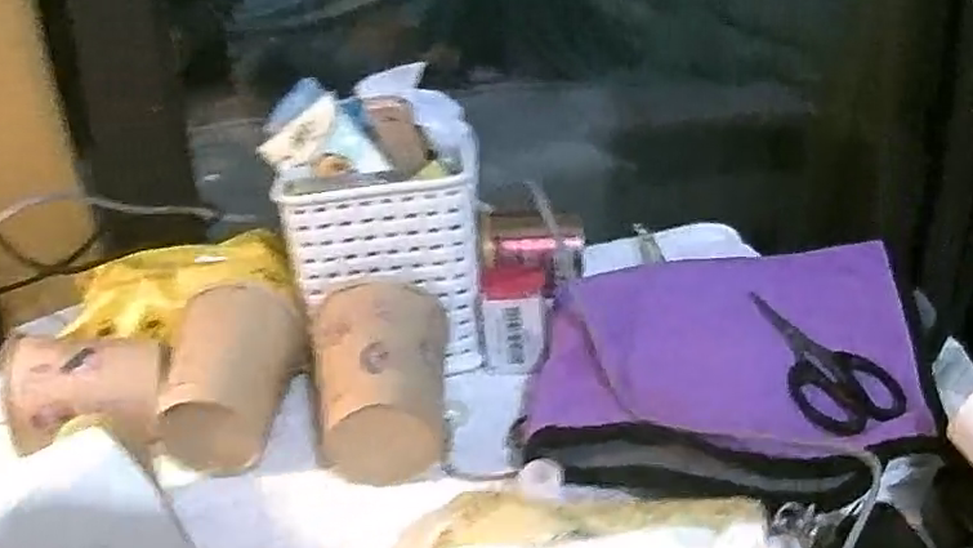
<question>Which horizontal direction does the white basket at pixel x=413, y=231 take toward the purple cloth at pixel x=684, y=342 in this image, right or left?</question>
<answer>Right.</answer>
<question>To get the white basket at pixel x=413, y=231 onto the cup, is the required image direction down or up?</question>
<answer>Down.</answer>
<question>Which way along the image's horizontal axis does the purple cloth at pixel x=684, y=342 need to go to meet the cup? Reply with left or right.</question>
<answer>Left.</answer>
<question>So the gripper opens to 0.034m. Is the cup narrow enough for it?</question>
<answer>No.</answer>
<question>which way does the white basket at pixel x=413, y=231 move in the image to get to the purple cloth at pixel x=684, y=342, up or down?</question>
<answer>Down.</answer>
